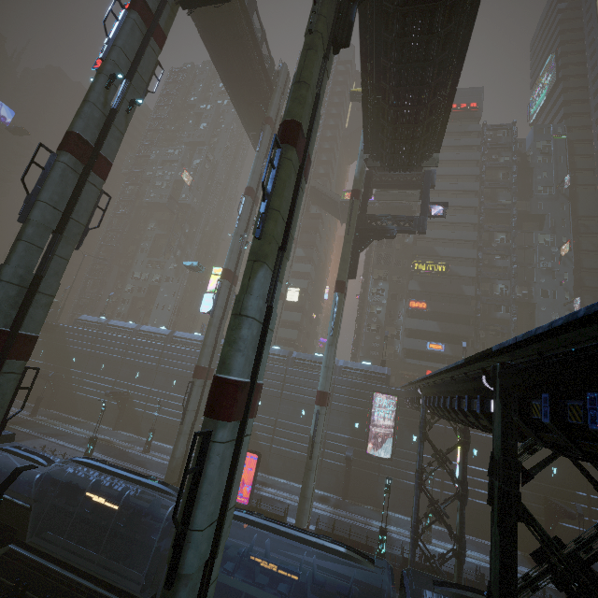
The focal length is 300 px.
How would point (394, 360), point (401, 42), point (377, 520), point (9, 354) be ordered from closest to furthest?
point (9, 354) < point (401, 42) < point (377, 520) < point (394, 360)

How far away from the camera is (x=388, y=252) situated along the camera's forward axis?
4994cm

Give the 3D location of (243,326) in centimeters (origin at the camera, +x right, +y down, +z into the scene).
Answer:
(-160, 79, 860)

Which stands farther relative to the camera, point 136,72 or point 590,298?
point 590,298

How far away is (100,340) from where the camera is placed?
44250mm

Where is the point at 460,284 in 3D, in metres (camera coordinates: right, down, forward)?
(24.04, -2.16, 44.59)

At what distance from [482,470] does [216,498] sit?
3143cm

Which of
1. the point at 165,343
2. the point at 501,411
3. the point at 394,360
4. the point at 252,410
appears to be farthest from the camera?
the point at 394,360

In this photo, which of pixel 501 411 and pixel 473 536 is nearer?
pixel 501 411

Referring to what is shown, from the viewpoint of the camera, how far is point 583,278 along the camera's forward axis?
44.8 meters

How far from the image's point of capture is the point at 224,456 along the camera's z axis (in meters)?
8.00

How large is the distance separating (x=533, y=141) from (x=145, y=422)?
2984 inches

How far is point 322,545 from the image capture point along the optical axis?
10.9m

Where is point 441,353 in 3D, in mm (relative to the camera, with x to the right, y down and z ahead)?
(20060, 7695, 42094)

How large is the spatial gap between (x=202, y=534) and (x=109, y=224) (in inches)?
3020

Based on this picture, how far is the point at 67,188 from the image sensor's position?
526 inches

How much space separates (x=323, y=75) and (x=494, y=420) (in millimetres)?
13964

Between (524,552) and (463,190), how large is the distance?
1827 inches

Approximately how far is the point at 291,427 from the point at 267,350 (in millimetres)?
27526

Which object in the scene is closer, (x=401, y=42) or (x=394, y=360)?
(x=401, y=42)

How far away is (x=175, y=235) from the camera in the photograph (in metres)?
62.7

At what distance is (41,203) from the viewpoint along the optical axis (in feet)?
41.1

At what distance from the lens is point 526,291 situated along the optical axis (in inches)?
1758
